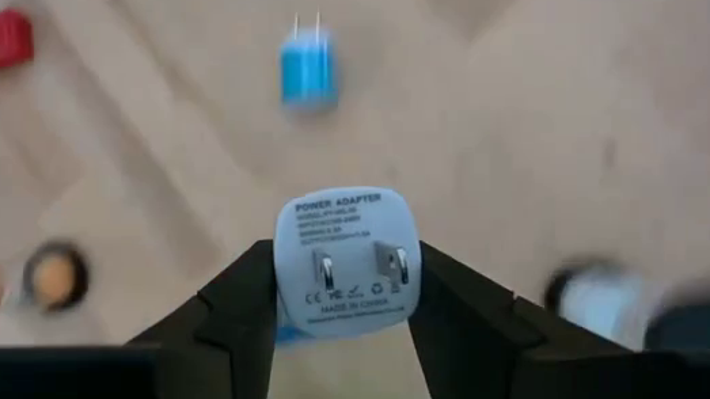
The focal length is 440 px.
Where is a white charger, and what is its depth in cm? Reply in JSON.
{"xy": [346, 250], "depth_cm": 9.0}
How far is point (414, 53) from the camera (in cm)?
24.9
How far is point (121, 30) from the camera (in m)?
0.292
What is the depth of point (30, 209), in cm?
29.5
